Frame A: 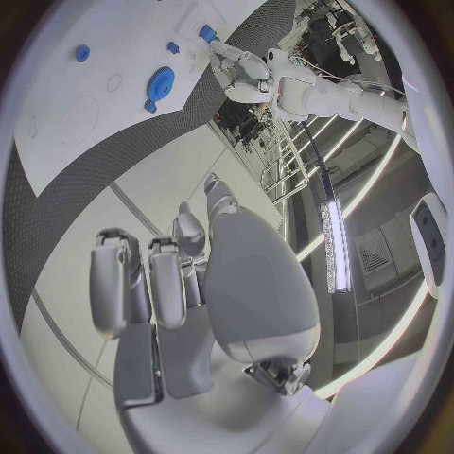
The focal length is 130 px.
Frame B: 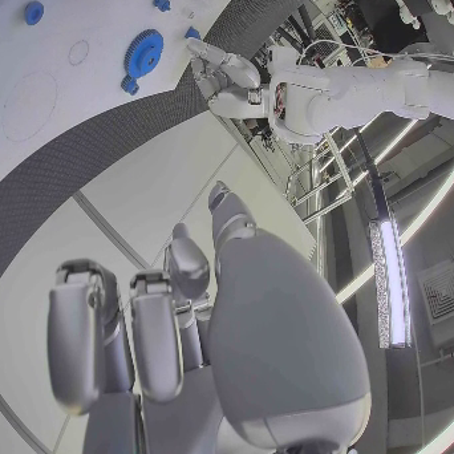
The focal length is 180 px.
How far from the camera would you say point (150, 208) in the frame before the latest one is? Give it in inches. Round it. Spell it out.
thirty-three inches
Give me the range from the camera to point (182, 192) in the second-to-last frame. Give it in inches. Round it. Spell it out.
forty inches
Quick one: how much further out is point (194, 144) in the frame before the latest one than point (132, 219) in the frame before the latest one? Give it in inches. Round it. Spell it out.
fourteen inches
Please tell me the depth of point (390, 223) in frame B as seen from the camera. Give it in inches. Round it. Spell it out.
nineteen inches
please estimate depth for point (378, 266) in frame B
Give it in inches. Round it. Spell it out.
nineteen inches
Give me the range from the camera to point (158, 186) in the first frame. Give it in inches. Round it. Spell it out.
thirty-five inches
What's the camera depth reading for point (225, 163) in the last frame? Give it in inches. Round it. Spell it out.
fifty inches
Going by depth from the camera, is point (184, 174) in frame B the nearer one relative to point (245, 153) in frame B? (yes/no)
yes
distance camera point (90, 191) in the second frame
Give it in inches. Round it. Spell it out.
thirty inches
